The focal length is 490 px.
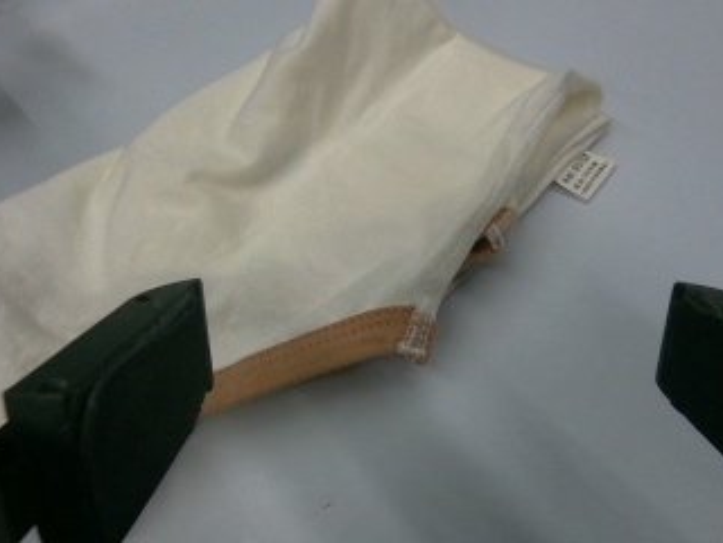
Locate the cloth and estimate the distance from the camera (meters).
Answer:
(288,191), 0.186 meters

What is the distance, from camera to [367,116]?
0.198m

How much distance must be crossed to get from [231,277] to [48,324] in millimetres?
62

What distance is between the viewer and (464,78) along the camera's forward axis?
19.7 centimetres

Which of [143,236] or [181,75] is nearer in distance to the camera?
[143,236]

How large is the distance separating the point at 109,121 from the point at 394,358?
0.585 feet

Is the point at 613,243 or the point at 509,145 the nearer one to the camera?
the point at 613,243

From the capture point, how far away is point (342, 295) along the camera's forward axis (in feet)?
0.524

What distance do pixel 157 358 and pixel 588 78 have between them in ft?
0.597

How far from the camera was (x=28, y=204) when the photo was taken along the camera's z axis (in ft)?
0.580

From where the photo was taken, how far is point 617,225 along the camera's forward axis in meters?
0.152

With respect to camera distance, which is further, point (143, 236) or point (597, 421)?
point (143, 236)

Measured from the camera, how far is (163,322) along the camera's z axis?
7.6 cm

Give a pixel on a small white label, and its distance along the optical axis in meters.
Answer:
[586, 173], 0.164 meters

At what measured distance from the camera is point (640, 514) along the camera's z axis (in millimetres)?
115

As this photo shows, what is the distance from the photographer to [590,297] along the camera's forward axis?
0.143 meters

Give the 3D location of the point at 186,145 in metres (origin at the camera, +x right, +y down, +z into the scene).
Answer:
(-0.065, -0.047, 0.187)

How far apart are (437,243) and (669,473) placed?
0.290 ft

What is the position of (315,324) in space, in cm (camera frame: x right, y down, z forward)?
(-1.4, 1.7, 15.6)
